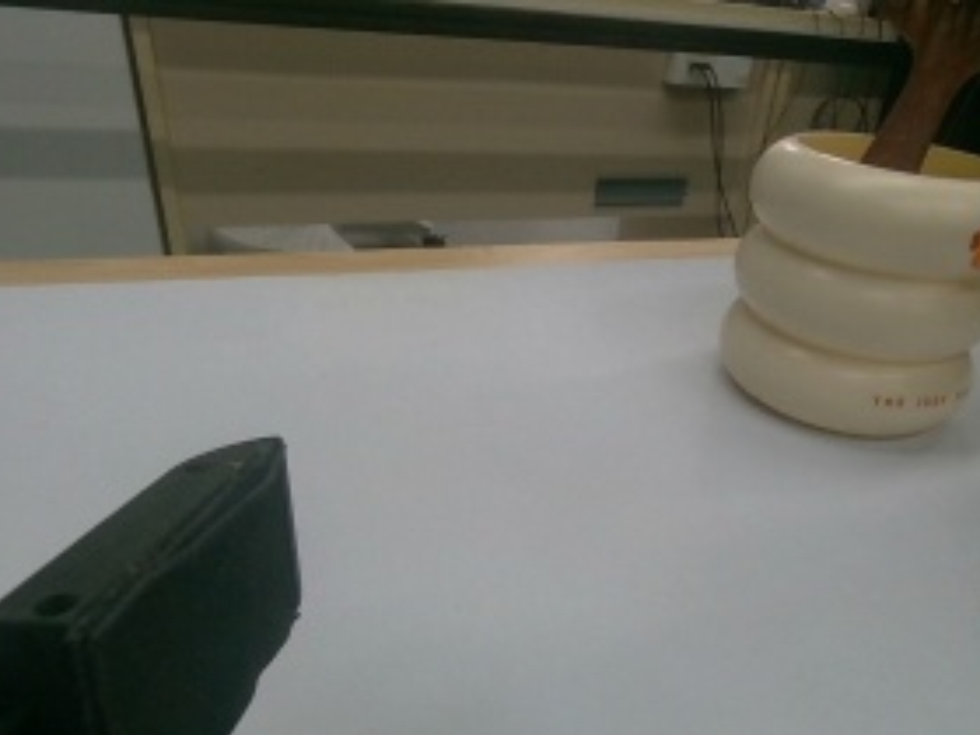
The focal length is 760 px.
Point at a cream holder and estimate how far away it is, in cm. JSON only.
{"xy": [880, 246], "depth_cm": 25.6}
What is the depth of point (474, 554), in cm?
21.8
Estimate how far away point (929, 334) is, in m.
0.269
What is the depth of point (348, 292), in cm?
37.6
